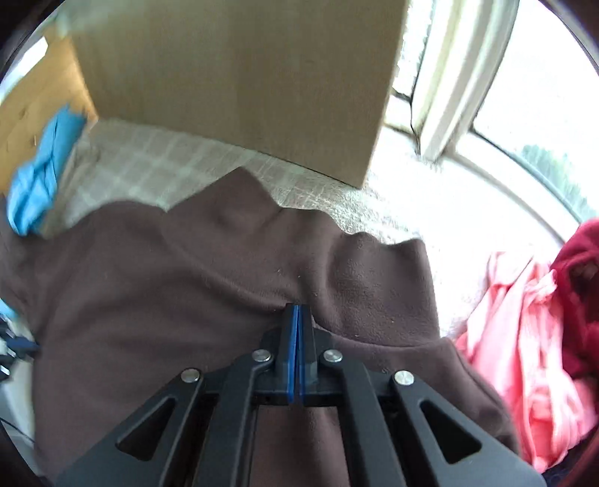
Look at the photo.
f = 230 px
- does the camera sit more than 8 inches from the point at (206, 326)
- no
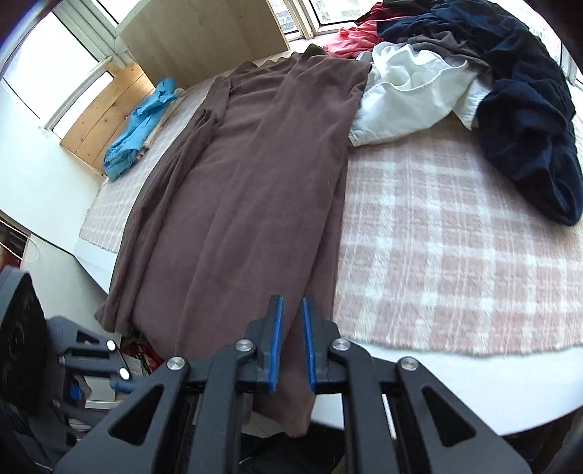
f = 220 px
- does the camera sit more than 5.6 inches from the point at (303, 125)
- yes
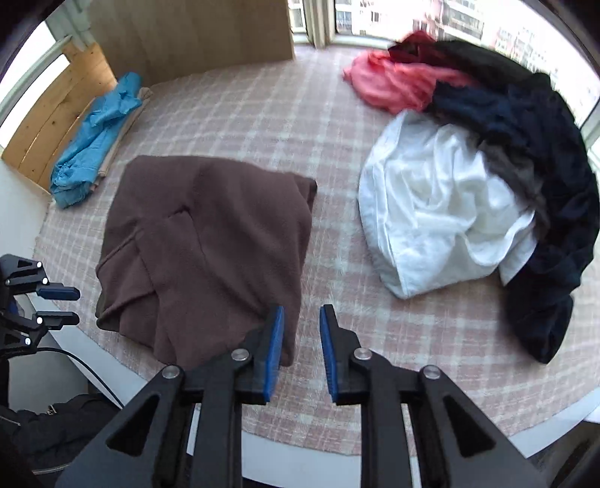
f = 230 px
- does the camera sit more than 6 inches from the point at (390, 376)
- no
